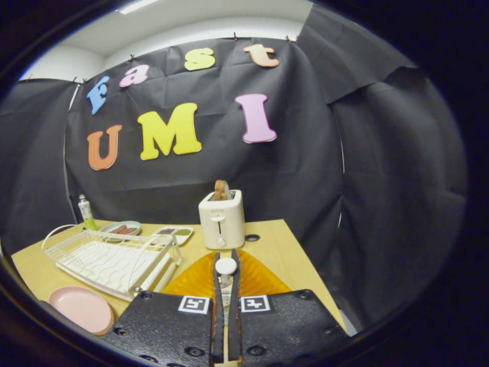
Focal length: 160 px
<question>The white toaster near (220, 212) width?</question>
<answer>12.6 cm</answer>
<question>The small bottle near (87, 210) or the white toaster near (220, 212), which one's closer?</question>
<answer>The white toaster</answer>
